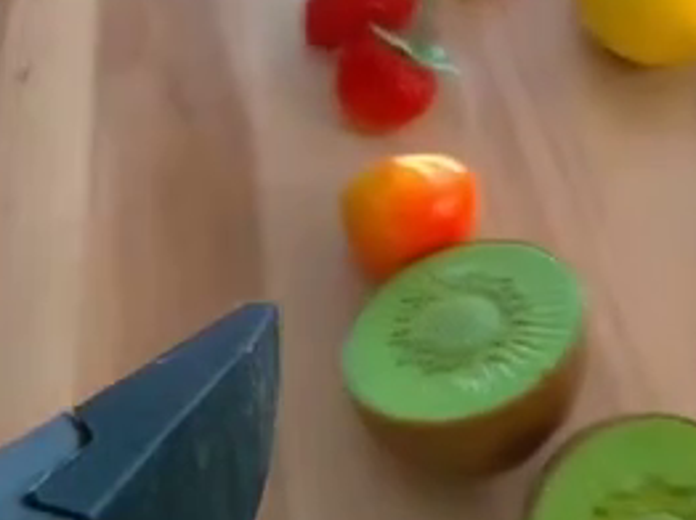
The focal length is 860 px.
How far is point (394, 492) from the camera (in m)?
0.180
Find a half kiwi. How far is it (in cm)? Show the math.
Position in the image: (460, 356)
Edges: (344, 358), (580, 358)
Span in pixels = 580 − 344 = 236 px
Actual span ≈ 4.6 cm
Distance from the camera = focal length × actual span ÷ span in pixels = 860 × 4.6 ÷ 236 = 16.8 cm
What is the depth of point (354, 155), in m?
0.229
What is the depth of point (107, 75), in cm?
24.0
